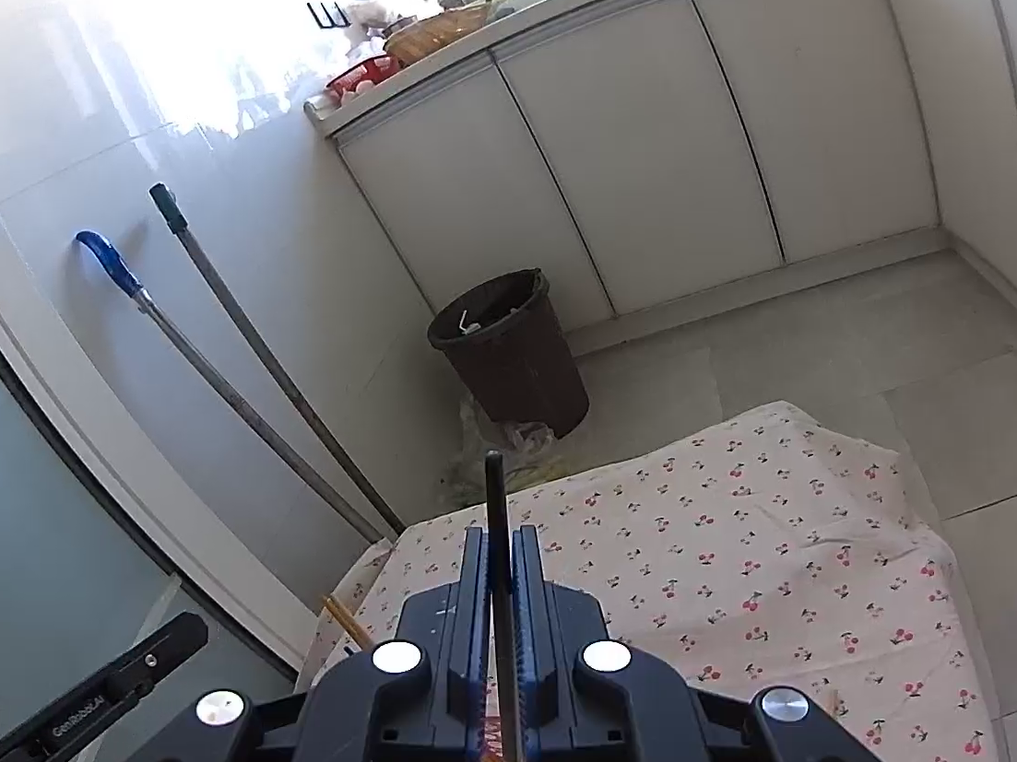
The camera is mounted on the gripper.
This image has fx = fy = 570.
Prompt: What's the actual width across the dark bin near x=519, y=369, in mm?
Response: 216 millimetres.

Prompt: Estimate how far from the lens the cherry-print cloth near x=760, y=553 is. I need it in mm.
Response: 430 millimetres.

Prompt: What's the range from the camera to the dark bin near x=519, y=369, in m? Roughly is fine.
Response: 1.06 metres.

